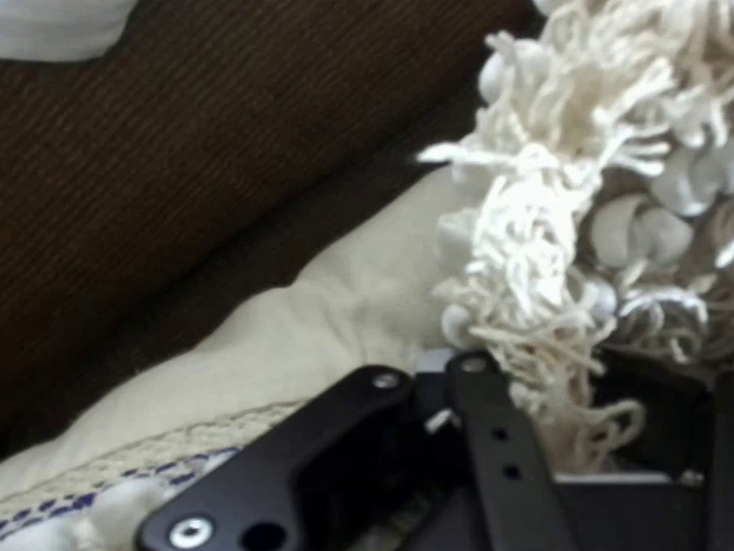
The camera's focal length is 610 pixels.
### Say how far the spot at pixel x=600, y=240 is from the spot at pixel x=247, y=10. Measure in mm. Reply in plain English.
The spot at pixel x=600, y=240 and the spot at pixel x=247, y=10 are 167 mm apart.

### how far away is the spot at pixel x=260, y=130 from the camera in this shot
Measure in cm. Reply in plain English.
In camera coordinates, the spot at pixel x=260, y=130 has a depth of 25.5 cm.

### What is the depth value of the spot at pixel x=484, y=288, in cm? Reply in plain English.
The spot at pixel x=484, y=288 sits 12.1 cm from the camera.

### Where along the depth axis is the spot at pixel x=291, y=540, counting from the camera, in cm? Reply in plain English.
Measured from the camera, the spot at pixel x=291, y=540 is 8.7 cm away.

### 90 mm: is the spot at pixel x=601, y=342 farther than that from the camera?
yes

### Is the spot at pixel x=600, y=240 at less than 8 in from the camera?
yes

